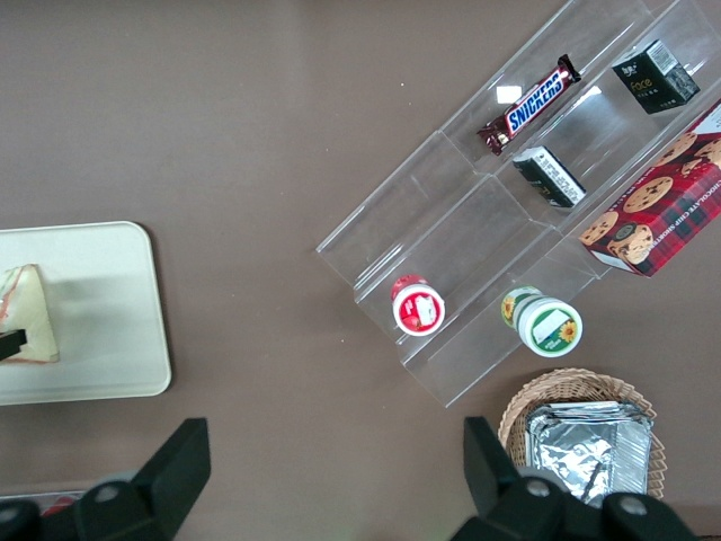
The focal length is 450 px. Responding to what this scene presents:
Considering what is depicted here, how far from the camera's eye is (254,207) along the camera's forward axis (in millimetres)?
597

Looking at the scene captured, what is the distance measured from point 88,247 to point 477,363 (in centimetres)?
54.4

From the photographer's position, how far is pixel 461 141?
0.578m

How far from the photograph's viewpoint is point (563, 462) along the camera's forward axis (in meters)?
0.600

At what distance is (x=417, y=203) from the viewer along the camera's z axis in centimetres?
59.5

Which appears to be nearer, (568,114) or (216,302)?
(568,114)

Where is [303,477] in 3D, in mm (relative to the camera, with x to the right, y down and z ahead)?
(-94, 310, 662)

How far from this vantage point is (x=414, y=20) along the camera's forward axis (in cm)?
55.6

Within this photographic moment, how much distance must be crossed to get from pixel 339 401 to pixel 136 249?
349 mm

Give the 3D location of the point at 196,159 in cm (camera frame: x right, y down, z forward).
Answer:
(-22.4, -14.1, 58.7)

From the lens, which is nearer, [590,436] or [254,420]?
[590,436]

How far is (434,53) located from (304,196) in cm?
24.3

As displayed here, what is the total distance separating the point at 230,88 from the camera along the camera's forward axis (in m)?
0.571

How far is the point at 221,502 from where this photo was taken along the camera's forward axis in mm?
672

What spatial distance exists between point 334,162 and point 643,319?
470 millimetres

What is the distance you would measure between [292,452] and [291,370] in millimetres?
127

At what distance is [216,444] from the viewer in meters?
0.680

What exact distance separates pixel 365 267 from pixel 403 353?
0.130 metres

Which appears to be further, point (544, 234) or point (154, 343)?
point (154, 343)

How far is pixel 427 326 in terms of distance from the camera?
1.394ft

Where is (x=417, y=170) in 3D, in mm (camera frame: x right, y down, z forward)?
(65, -126, 585)
